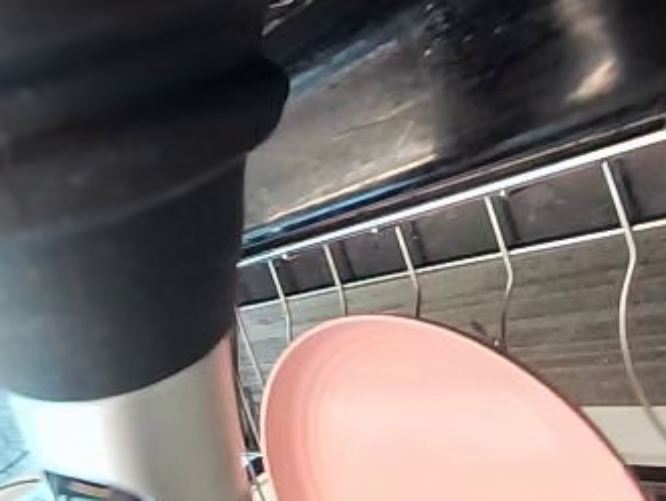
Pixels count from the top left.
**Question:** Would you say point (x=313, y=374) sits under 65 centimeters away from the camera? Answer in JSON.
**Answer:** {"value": true}

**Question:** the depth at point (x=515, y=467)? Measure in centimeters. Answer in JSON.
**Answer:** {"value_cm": 29.9}

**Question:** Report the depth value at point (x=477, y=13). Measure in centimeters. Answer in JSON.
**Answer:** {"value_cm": 10.2}

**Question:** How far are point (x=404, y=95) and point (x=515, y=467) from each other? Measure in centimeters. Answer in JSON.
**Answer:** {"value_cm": 23.4}

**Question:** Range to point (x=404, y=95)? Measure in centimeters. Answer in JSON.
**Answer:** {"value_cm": 11.4}

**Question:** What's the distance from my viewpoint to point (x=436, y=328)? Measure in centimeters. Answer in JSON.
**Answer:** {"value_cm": 28.7}

